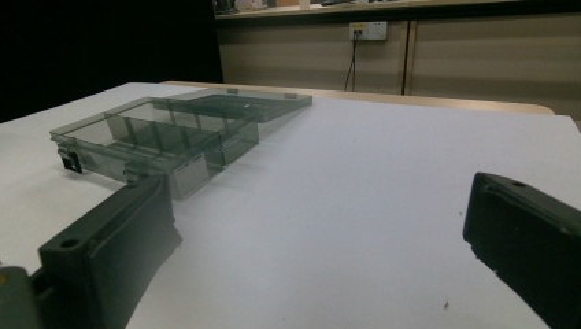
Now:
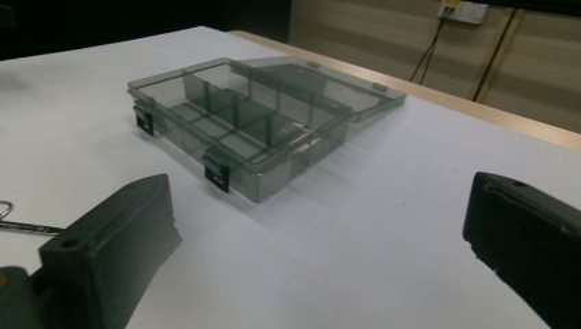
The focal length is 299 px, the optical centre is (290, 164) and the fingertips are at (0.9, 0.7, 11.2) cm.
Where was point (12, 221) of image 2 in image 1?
out of view
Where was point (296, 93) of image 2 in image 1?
[211, 111]
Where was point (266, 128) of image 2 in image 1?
[184, 141]
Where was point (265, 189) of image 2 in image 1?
[184, 186]
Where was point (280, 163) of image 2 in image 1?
[194, 161]
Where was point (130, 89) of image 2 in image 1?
[54, 137]
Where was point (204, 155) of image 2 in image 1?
[125, 170]
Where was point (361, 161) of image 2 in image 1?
[275, 151]
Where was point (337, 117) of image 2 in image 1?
[246, 119]
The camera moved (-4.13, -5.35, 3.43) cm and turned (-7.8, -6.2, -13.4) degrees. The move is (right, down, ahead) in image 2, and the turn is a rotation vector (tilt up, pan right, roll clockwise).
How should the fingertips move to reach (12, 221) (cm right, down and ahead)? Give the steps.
Same point in image 1: out of view, so can't triangulate
Estimated depth ≈ 20.9 cm
Right of the camera ≈ -19.6 cm
Down from the camera ≈ 4.1 cm
From the fingertips = (right, down, depth) - fingertips = (-19.6, 4.1, 20.9) - (0.9, 0.7, 11.2) = (-20.5, 3.4, 9.7) cm
Is that point where the fingertips would close? no
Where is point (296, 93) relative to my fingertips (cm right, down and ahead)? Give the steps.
Same point in image 1: (211, 111)
Lens distortion: small
With the camera's turn undone = (211, 111) rotated by (7.8, 6.2, 13.4) degrees = (262, 56)
Parallax in y = 56 - 93 = -37 px
Pixels from centre = 56 - 164 = -108 px
Depth = (focal length · move down - pixels from centre · move ahead) / parallax = (299 · (-5.35) - (-108) · 3.43) / (-37) = (-1599.65 - (-370.44)) / (-37) = -1229.21 / (-37) = 33.2 cm
Right of the camera = (x - centre x) · depth / focal length = (296 - 290) · 33.2 / 299 = 0.7 cm
Down from the camera = (y - centre y) · depth / focal length = (93 - 164) · 33.2 / 299 = -7.9 cm
From the fingertips = (right, down, depth) - fingertips = (0.7, -7.9, 33.2) - (0.9, 0.7, 11.2) = (-0.2, -8.6, 22.0) cm
Is that point where the fingertips would close? no
